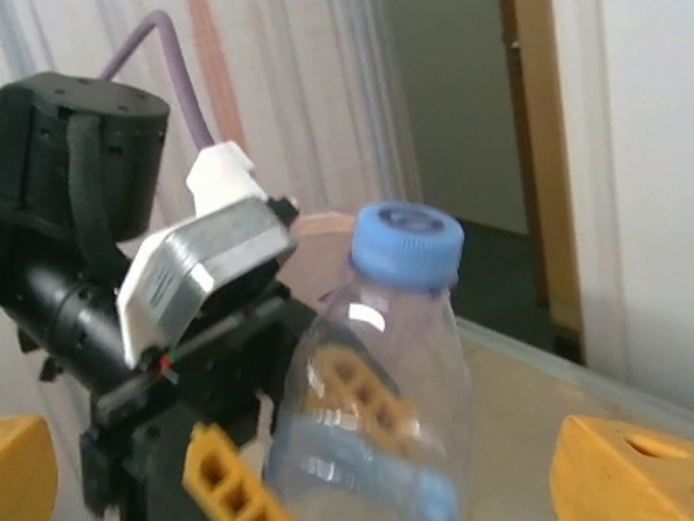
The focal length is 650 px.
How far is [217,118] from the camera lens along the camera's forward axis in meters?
0.830

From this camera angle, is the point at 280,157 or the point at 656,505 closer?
the point at 656,505

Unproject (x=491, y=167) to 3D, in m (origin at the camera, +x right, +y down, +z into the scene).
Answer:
(0.646, -0.419, 2.958)

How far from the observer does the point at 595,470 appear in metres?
0.086

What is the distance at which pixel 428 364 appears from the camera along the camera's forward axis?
0.199 metres

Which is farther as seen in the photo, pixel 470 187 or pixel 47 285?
pixel 470 187

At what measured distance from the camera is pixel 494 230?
3175mm

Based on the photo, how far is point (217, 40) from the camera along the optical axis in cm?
80.5

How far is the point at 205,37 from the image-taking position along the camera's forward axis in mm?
794

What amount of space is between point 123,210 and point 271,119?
24.97 inches

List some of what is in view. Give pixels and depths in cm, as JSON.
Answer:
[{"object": "blue cap", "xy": [404, 245], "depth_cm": 18.3}, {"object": "bottle", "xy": [377, 430], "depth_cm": 20.3}]

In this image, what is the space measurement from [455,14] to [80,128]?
9.002 feet

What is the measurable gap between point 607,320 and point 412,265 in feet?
2.661

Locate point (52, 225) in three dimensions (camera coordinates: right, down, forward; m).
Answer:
(-0.126, -0.015, 0.268)

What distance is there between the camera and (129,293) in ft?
0.716

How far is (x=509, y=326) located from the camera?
2.424 m

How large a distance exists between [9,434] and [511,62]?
92.30 inches

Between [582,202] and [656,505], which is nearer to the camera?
[656,505]
